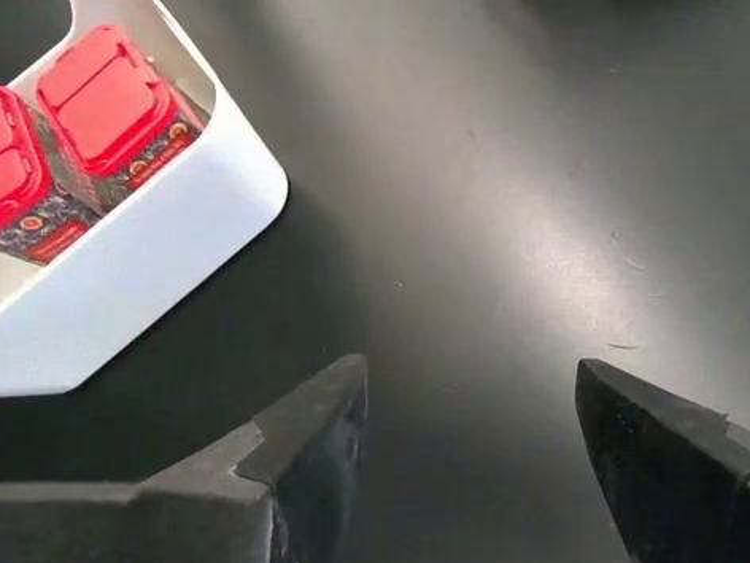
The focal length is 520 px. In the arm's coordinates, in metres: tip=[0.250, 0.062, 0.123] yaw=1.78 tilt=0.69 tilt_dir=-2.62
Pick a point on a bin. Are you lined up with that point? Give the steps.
Bin: at (150, 223)
Spot straight below the gripper: (520, 414)
Offset right in the image ≈ -0.142 m
Offset up in the image ≈ 0.074 m
Image right, in the arm's axes = (cos(yaw), sin(yaw)) = (cos(1.78), sin(1.78)) = (-0.208, 0.978)
Image up, in the arm's axes = (-sin(yaw), cos(yaw)) = (-0.978, -0.208)
Move = offset right × image right + offset up × image up = -0.142 × (-0.208, 0.978) + 0.074 × (-0.978, -0.208) = (-0.043, -0.154) m
Target = tip + move = (0.250, 0.062) + (-0.043, -0.154) = (0.207, -0.092) m
Distance to move = √((-0.043)² + (-0.154)²) = 0.160 m
Lined up (within 0.02 m)? 0.160 ≥ 0.02, so no
